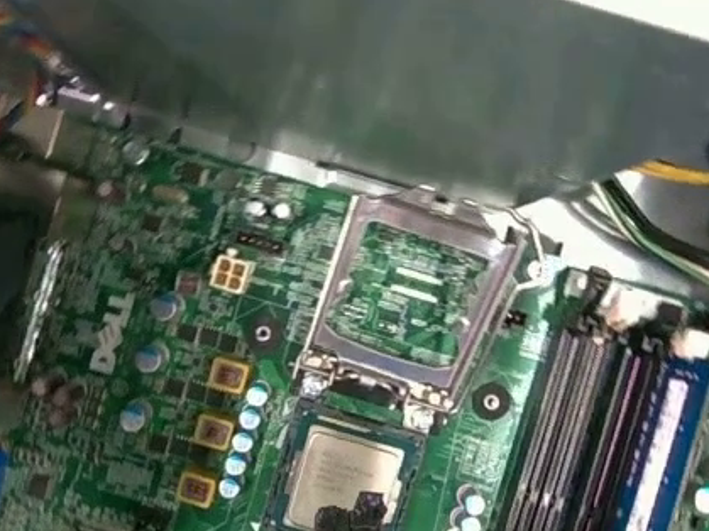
Say how much deeper pixel (x=459, y=372) sits than pixel (x=383, y=120). Report lengths in cm. Digits only. -> 7
Would pixel (x=347, y=423) be more than 40 centimetres from the camera in this shot? Yes or no? -> no
what is distance of pixel (x=454, y=523) to the camera
Report lengths in cm. Digits only. -> 21
Pixel (x=258, y=136) is how far from the camera in cm? Digits only. -> 20
Depth to pixel (x=454, y=281), please. Report lengths in cm. Digits only. -> 21
Find the depth of pixel (x=681, y=202). Report lengths in cm. Digits only. -> 23
